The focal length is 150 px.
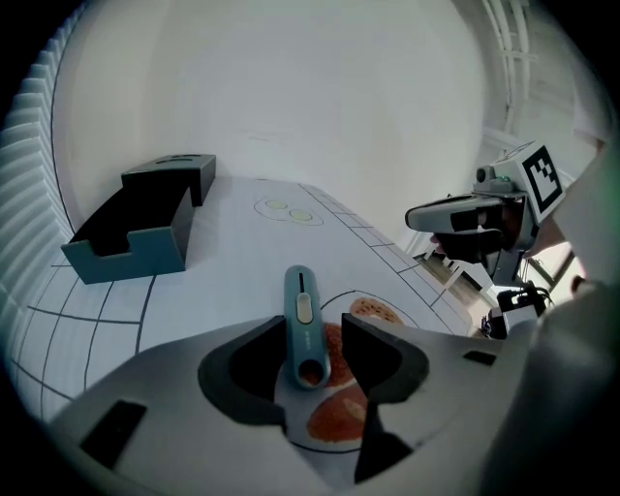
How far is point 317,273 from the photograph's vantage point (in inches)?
6.49

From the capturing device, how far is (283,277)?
0.485ft

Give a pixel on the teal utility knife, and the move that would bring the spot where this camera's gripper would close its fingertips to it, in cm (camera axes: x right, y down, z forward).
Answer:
[302, 320], offset (-1.4, -0.1, -1.3)

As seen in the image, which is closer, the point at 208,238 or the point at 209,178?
the point at 208,238

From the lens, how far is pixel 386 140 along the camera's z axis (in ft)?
1.736

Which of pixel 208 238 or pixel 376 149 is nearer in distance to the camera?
pixel 208 238

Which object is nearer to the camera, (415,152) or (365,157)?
(365,157)

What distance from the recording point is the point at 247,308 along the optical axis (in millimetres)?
110

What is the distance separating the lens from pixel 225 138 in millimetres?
335

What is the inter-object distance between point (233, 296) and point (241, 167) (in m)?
0.445

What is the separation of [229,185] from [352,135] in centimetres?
47.6

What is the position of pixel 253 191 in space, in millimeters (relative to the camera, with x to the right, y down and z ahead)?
(-143, -138, 336)

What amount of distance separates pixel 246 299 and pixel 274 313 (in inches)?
1.07

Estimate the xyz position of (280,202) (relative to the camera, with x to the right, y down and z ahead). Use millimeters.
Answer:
(-68, -98, 314)

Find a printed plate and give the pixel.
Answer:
(339, 418)

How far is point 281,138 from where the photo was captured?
39.9cm

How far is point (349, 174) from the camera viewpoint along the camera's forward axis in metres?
0.570

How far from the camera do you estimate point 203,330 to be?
0.275 feet

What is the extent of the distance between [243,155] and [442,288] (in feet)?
1.950
